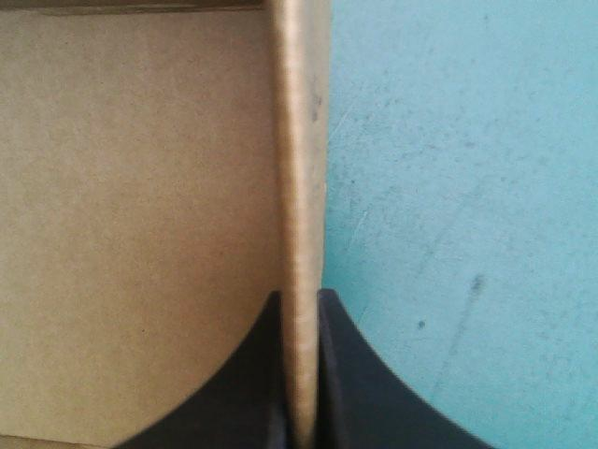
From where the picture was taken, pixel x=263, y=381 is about 78 mm away.
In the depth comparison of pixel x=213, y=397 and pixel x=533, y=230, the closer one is pixel x=213, y=397.
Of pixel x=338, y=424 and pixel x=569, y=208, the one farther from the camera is pixel x=569, y=208.
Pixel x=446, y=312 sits 256 mm from the camera.
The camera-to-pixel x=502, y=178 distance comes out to 255 mm.
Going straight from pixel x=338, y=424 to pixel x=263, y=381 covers 17 mm.
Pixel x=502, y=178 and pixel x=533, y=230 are 33 mm apart.
